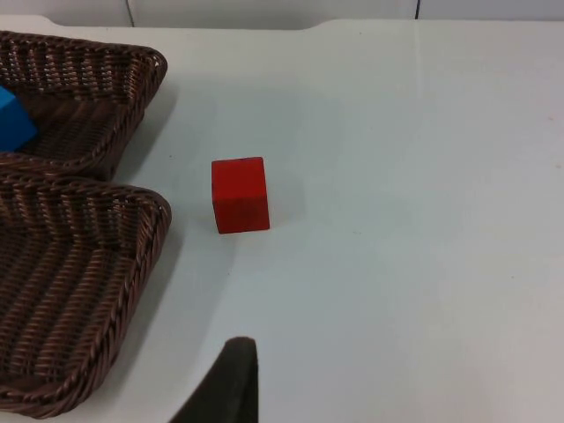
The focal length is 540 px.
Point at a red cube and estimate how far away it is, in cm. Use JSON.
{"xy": [239, 194], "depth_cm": 46.3}
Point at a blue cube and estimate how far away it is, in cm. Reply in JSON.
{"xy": [13, 123], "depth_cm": 54.8}
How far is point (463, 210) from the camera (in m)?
0.50
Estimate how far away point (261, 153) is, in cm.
56.6
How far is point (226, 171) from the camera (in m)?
0.48
